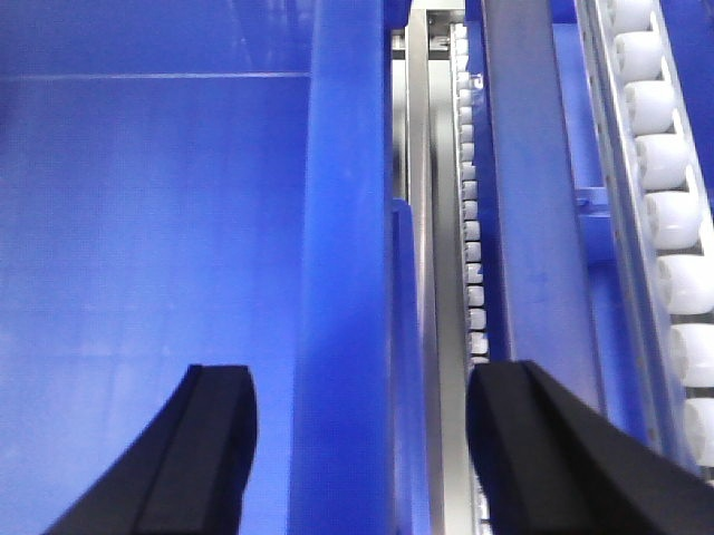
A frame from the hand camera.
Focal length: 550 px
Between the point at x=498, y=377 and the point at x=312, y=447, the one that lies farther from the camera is the point at x=312, y=447.
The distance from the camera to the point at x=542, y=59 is 272 millimeters.
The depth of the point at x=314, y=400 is 143 millimeters.
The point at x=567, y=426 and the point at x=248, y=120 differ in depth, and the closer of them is the point at x=567, y=426.
